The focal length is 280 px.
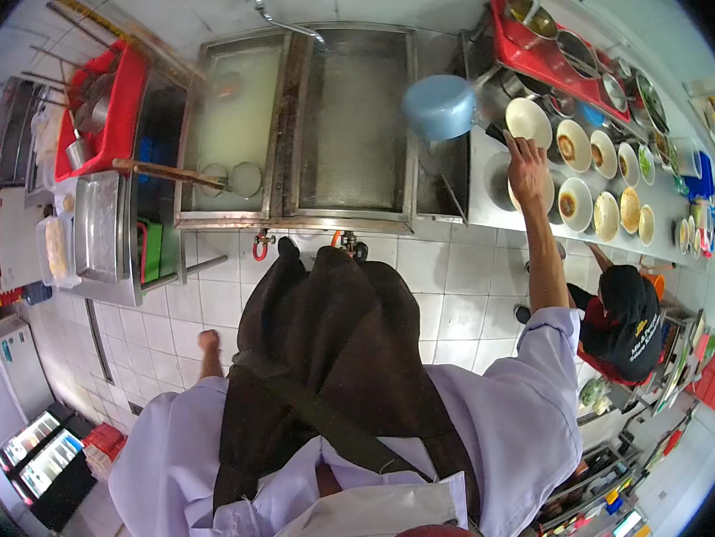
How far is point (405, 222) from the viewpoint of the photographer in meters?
0.659

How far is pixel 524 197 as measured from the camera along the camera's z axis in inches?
17.85

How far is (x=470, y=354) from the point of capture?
5.232 ft

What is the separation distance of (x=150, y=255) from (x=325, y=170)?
73.3 cm

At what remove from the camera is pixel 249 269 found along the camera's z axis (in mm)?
1534

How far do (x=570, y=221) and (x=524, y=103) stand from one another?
361 millimetres

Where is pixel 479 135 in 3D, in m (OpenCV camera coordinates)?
(0.315, -0.340, 0.600)

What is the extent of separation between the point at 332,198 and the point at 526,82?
64.0 centimetres

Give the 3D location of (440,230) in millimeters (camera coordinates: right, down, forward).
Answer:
(447, -203, 1434)

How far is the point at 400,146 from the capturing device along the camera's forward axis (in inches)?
27.57

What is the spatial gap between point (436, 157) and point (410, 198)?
0.182 metres

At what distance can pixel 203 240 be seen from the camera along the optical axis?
4.657ft

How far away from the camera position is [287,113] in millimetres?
590

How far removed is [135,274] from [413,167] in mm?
880

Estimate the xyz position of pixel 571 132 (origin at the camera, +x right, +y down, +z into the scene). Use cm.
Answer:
(65.0, -40.8, 56.5)

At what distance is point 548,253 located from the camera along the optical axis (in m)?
0.415

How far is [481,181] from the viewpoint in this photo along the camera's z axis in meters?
0.631

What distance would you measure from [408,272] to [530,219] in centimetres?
103.0
